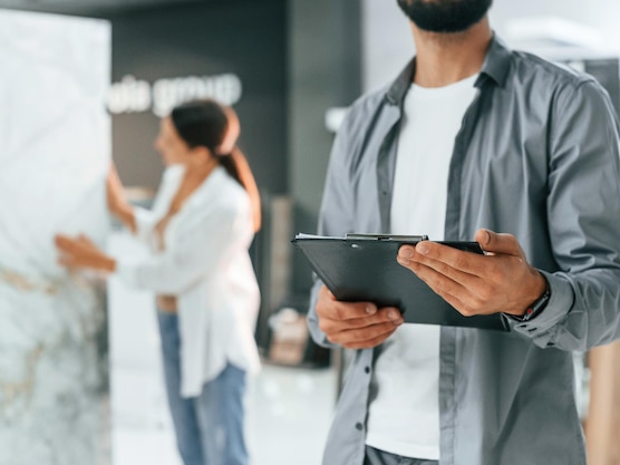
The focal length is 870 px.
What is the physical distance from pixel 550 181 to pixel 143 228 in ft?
9.54

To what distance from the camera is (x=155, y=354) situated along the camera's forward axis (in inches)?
204

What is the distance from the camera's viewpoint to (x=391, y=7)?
7475 millimetres

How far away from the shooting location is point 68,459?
8.77 ft

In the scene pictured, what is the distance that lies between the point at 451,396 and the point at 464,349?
3.2 inches

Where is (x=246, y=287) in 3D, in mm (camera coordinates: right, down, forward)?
(-280, 242, 3848)

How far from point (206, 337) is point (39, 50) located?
4.97ft

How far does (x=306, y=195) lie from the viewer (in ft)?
25.8

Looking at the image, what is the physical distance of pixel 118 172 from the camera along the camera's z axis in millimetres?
9617

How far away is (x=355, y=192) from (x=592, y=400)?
1.65m

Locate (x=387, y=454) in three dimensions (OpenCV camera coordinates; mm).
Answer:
(133, 382, 1489)

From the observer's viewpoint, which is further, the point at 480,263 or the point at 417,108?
the point at 417,108

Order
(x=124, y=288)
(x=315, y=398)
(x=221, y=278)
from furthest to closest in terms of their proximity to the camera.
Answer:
(x=315, y=398), (x=124, y=288), (x=221, y=278)

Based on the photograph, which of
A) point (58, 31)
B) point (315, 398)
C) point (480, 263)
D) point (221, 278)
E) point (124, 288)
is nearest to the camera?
point (480, 263)

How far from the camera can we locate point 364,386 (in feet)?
5.02

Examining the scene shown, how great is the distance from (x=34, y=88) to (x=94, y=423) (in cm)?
106

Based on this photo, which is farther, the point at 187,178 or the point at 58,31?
the point at 187,178

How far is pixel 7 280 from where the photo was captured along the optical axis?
2475 millimetres

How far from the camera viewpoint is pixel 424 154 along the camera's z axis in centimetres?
156

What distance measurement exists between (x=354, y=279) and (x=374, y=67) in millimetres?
6447

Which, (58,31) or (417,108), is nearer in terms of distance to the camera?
(417,108)

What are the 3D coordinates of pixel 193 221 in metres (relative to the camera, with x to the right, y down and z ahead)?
(-0.50, -0.05, 3.72)

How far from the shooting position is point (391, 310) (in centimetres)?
140
